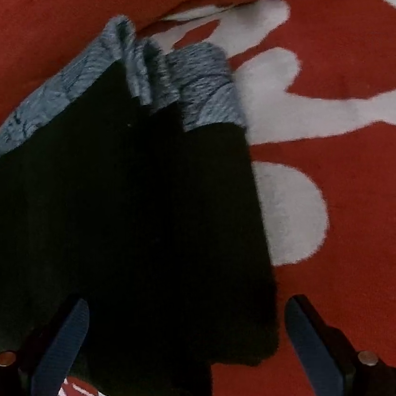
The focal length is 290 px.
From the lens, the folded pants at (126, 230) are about 126 millimetres away.
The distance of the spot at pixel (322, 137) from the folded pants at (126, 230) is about 109 millimetres.
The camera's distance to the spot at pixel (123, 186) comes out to 127 millimetres.
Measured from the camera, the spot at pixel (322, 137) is 141 millimetres away.
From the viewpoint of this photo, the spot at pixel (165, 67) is 139 millimetres away.
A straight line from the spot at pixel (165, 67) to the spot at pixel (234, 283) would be 110 millimetres long.
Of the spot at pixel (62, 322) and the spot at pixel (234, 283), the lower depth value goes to the spot at pixel (62, 322).
